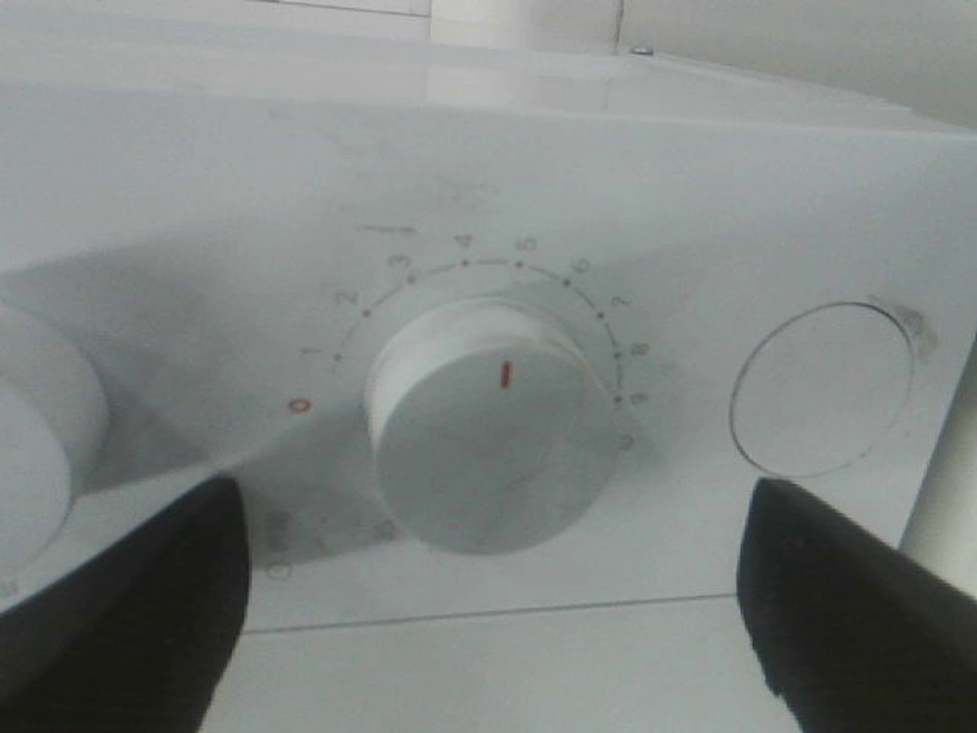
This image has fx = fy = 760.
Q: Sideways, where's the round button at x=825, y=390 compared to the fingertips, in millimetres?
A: Something like 60 millimetres right.
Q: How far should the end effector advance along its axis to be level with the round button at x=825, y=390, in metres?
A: About 0.022 metres, forward only.
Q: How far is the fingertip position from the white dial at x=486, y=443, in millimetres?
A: 20 millimetres away.
